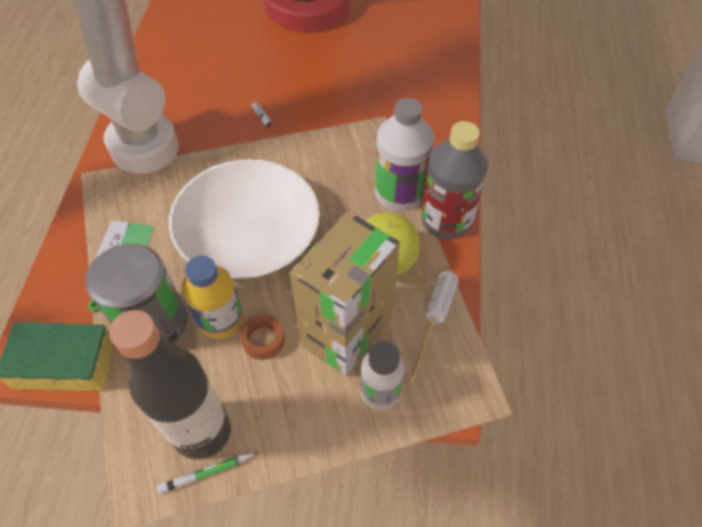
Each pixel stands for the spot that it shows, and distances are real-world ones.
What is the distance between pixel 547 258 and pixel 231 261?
1125mm

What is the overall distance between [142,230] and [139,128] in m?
0.123

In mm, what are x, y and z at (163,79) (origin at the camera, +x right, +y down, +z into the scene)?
(-271, -267, 925)

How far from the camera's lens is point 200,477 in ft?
1.980

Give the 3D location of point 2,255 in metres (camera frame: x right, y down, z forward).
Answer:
(-0.902, -0.019, 1.655)

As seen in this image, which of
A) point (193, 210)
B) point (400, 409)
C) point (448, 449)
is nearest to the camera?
point (400, 409)

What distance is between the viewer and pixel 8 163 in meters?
1.827

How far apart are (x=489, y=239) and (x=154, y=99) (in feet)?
3.650

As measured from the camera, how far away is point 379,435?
24.84 inches

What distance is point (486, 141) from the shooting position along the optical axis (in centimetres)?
188.0

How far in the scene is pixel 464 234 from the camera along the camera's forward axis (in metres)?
0.769

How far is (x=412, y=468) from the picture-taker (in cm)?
133.9

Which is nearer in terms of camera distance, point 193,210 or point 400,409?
point 400,409

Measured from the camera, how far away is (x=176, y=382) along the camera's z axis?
49.3 cm

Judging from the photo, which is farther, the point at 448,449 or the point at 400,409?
the point at 448,449

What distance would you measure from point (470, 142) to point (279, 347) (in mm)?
302

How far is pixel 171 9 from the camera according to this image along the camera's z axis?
101.2cm
